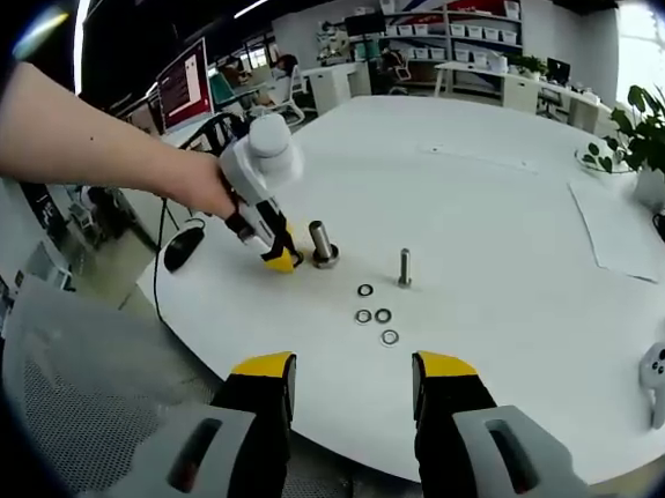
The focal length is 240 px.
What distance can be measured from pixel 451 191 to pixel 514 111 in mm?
759

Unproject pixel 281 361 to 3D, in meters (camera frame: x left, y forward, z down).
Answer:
(0.023, 0.098, 0.049)

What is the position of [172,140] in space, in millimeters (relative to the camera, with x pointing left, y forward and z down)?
(468, 548, -312)

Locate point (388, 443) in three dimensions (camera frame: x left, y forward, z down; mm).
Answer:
(-48, 169, 180)

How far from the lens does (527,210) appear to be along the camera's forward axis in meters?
0.32

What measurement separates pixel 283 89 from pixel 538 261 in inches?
96.85

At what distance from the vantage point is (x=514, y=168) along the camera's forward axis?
1.339ft

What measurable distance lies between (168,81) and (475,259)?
0.99m

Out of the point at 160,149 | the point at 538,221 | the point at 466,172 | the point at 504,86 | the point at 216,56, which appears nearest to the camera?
the point at 160,149

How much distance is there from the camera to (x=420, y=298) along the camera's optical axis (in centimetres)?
26.9

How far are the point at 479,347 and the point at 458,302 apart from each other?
0.06 m

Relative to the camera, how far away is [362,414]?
196 millimetres

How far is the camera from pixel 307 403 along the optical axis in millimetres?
214

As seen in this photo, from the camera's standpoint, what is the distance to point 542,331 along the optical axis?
0.19 metres

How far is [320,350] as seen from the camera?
0.25m

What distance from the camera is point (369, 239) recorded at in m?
0.35

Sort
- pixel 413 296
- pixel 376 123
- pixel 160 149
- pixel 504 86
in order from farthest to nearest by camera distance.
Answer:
pixel 504 86
pixel 376 123
pixel 413 296
pixel 160 149

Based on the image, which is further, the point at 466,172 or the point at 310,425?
the point at 466,172

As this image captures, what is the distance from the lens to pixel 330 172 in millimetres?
518

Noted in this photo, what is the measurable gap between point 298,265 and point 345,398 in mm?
196

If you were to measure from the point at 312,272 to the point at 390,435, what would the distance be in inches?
8.96

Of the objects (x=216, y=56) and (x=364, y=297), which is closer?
(x=364, y=297)

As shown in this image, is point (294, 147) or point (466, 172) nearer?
point (294, 147)
